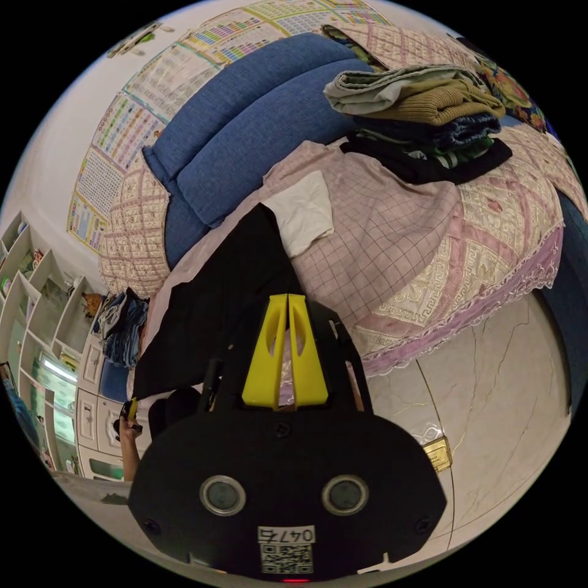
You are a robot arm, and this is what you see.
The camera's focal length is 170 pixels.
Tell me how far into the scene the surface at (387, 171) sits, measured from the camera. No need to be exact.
37 cm.
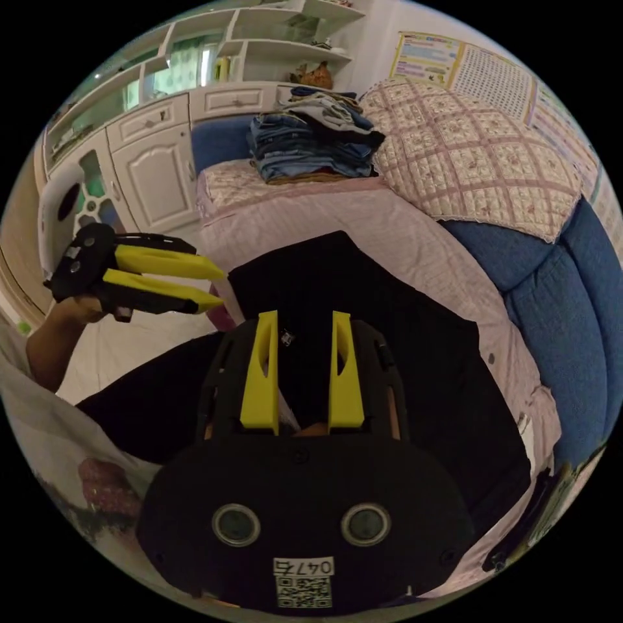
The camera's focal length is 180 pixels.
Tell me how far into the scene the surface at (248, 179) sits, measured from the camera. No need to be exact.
88 cm.
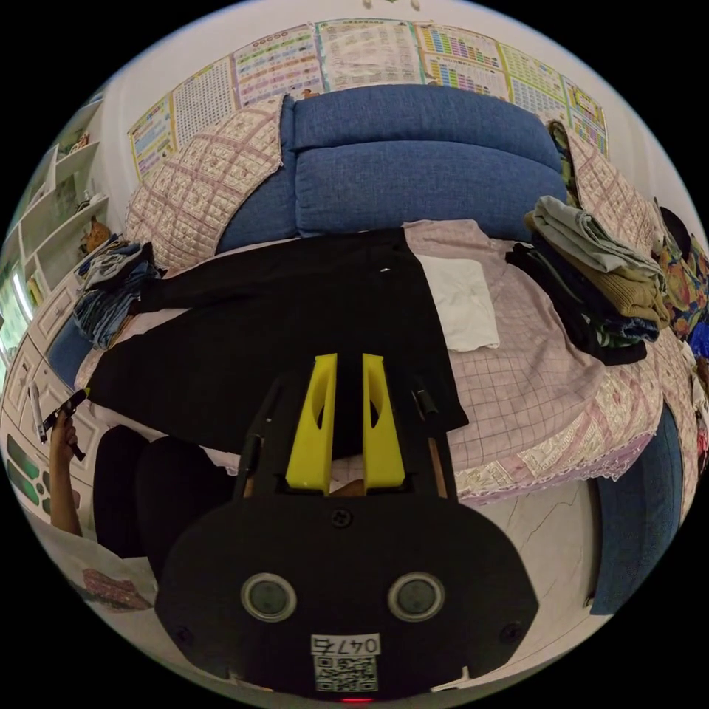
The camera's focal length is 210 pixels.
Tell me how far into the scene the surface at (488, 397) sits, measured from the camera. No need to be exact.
33 cm.
